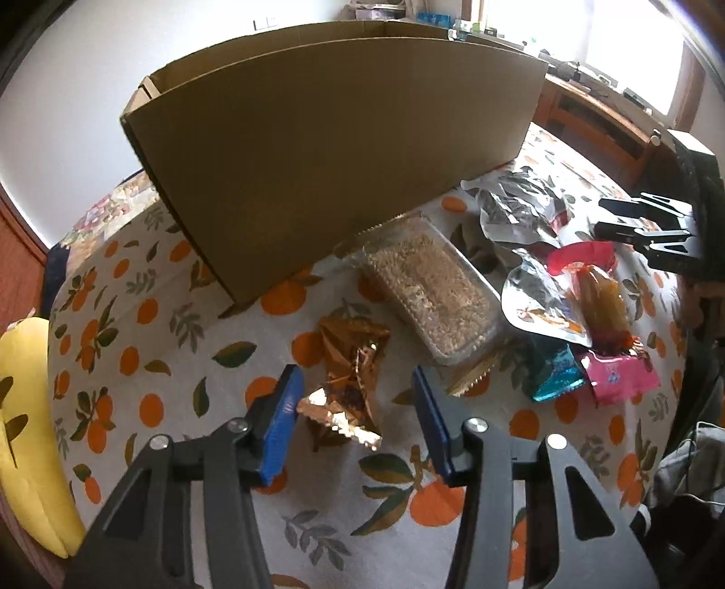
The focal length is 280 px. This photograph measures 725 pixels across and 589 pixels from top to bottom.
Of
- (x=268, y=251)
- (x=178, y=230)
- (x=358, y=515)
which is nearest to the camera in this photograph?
(x=358, y=515)

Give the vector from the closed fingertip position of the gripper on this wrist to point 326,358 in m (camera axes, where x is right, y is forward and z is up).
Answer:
(-0.016, 0.005, 0.006)

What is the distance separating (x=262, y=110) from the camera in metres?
0.075

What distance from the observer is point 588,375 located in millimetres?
105

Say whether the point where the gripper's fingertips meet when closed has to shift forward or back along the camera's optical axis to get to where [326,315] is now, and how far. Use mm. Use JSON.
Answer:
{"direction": "forward", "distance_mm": 20}

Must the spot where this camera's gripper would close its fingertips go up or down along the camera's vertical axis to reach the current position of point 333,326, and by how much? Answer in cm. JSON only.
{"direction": "up", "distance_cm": 2.1}

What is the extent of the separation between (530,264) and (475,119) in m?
0.104

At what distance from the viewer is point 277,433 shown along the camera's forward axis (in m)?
0.079

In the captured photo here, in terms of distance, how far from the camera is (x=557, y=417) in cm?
11.6

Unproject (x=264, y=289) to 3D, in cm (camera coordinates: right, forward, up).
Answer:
(-5.5, 15.4, 0.7)

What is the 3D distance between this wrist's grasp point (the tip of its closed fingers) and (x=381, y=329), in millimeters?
25

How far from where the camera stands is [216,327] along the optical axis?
0.481 ft

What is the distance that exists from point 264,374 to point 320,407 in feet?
0.151

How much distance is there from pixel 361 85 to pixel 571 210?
0.236 metres

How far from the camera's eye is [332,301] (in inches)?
6.08

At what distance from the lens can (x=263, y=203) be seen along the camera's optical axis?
109 mm

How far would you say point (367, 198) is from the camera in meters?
0.151

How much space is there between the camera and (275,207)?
0.115 meters

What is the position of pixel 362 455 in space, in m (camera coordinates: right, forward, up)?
(0.001, 0.114, -0.071)

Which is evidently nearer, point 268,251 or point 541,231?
point 268,251

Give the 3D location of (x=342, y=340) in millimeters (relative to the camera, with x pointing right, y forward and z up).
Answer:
(-9, 136, -19)

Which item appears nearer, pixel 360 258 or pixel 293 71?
pixel 293 71

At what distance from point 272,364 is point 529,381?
0.139 m

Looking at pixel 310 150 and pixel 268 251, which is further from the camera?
pixel 268 251

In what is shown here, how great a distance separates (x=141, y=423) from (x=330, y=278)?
14.9 centimetres

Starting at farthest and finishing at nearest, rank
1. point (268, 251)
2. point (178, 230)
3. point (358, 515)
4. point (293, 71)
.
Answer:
point (178, 230), point (268, 251), point (358, 515), point (293, 71)

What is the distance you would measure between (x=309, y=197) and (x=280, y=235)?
2.4cm
